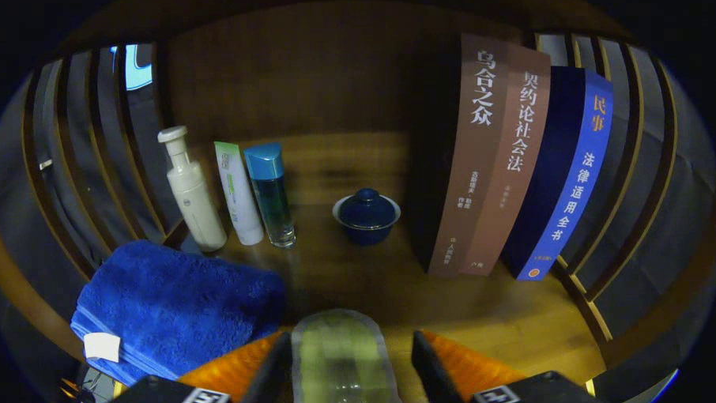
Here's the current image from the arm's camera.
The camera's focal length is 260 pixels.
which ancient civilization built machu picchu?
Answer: the inca
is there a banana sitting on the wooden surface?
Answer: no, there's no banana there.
What's the z-distance of the point at <346, 374> from the camera? Report lengths in cm. Round it.
Answer: ~14 centimetres
Is the surface at <532, 123> or the surface at <493, 230> the nearer one?
Answer: The surface at <532, 123>
The surface at <367, 338> closer than the surface at <382, 80>? Write 1 for yes and 0 for no.
Answer: 1
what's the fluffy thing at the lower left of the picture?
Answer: a blue towel
Does the gap between the lens and the counter at <521, 319> exceed 14 centimetres? Write 1 for yes and 0 for no.
Answer: 1
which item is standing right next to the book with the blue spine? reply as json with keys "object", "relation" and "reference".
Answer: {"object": "brown book", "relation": "next to", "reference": "book with the blue spine"}
